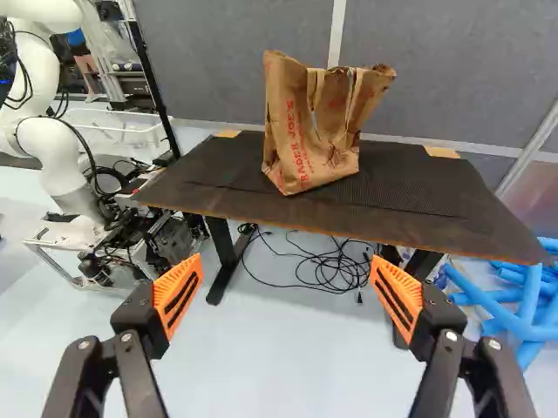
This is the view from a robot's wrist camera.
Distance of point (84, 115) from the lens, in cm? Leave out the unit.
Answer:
95.5
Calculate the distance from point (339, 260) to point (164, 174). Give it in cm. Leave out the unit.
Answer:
100.1
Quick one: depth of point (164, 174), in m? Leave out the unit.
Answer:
0.731
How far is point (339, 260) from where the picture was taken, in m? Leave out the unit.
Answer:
1.252
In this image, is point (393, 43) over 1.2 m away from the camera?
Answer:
No.
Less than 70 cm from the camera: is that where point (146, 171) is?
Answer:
No.
